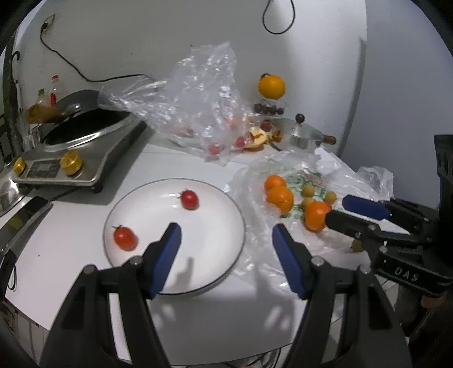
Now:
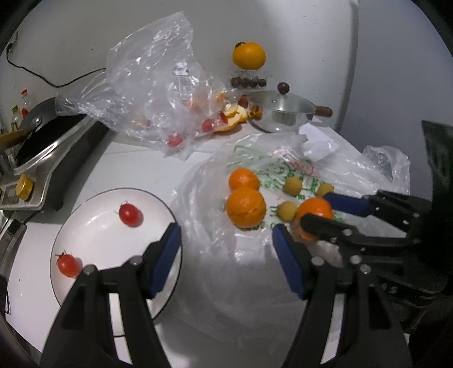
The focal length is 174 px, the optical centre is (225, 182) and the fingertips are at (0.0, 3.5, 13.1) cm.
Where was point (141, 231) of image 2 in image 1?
[198, 214]
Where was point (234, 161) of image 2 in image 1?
[266, 170]
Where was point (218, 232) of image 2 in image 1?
[259, 218]
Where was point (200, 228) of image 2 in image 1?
[247, 214]
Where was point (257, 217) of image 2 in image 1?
[289, 207]
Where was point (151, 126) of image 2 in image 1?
[194, 134]
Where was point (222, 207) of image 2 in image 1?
[262, 200]
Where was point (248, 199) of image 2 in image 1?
[284, 192]
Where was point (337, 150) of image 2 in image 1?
[340, 168]
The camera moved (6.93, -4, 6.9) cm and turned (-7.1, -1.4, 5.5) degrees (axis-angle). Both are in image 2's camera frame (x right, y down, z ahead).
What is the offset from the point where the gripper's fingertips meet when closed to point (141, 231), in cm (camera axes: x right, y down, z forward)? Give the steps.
Same point in image 1: (198, 214)
Lens distortion: too large to triangulate
Depth ≈ 18.1 cm
Right of the camera ≈ -9.9 cm
Down from the camera ≈ 5.7 cm
From the fingertips = (right, down, depth) − fingertips = (-9.9, 5.7, 18.1) − (0.0, 3.5, 13.1) = (-9.9, 2.2, 5.0) cm
Between the fingers? no
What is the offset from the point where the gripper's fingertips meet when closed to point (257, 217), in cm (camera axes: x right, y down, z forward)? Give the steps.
Same point in image 1: (289, 207)
Lens distortion: small
Corrected for the turn = (289, 207) rotated by (7.1, 1.4, -5.5) degrees = (294, 179)
Parallax in y = 179 − 217 = -38 px
Pixels from centre = 179 − 182 = -3 px
Depth = (focal length × move down − pixels from centre × move ahead) ÷ parallax = (174 × (-4) − (-3) × 6.9) ÷ (-38) = (-696 − (-20.7)) ÷ (-38) = -675.3 ÷ (-38) = 17.8 cm
Right of the camera ≈ 3.4 cm
Down from the camera ≈ 3.7 cm
From the fingertips = (right, down, depth) − fingertips = (3.4, 3.7, 17.8) − (0.0, 3.5, 13.1) = (3.4, 0.2, 4.7) cm
Between the fingers? no
